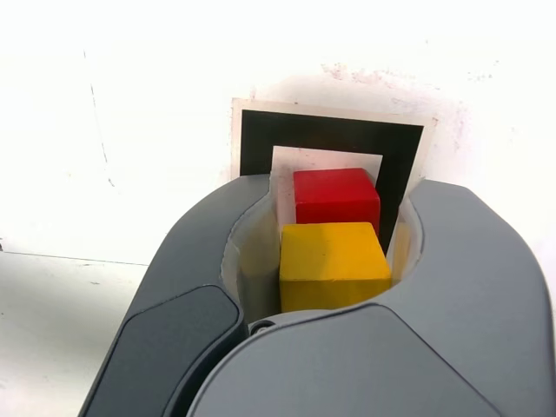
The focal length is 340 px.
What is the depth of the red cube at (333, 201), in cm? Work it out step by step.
Actual size ≈ 3.9 cm
Edge pixels: (295, 201), (379, 201)
Size in pixels = 379 - 295 = 84 px
Distance = focal length × actual size / size in pixels = 340 × 3.9 / 84 = 15.8 cm
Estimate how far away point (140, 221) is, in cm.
21.2
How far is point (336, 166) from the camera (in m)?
0.192
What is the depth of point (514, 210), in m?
0.201
